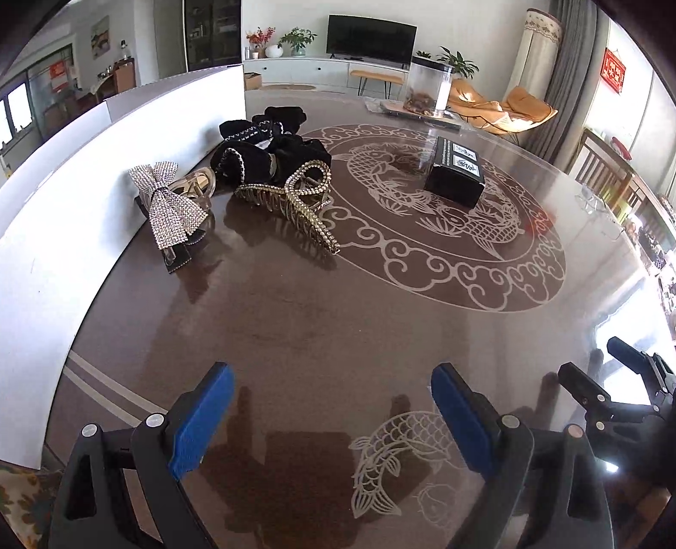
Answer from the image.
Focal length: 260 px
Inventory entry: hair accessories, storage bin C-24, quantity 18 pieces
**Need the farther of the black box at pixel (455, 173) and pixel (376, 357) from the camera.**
the black box at pixel (455, 173)

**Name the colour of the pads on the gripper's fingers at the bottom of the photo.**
Blue

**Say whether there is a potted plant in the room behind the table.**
Yes, there is.

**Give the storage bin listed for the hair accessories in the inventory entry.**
C-24

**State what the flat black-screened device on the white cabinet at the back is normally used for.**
Watching TV shows and videos

